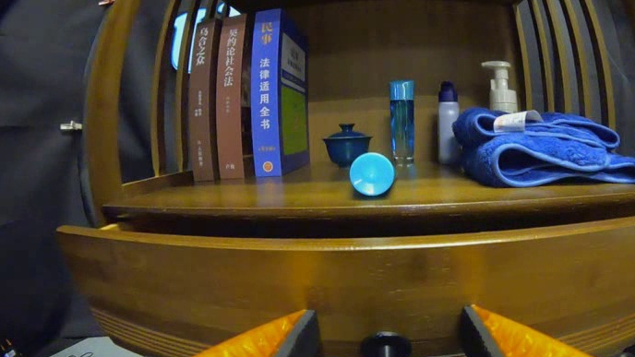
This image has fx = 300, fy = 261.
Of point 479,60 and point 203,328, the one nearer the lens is point 203,328.
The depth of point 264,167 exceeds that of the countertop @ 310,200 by 185 mm.
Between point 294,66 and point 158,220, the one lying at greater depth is point 294,66.
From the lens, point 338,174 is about 353 mm away.
